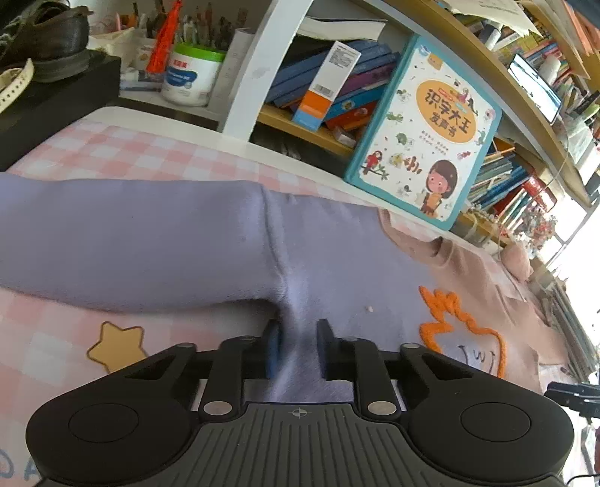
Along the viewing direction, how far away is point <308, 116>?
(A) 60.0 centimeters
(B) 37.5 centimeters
(B)
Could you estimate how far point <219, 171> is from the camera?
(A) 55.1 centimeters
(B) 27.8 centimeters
(B)
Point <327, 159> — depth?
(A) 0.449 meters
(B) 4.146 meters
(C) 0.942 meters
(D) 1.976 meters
(A)
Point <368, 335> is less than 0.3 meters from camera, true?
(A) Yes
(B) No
(A)
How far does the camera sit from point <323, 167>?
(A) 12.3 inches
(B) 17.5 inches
(B)
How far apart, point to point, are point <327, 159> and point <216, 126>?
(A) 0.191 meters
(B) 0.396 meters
(A)
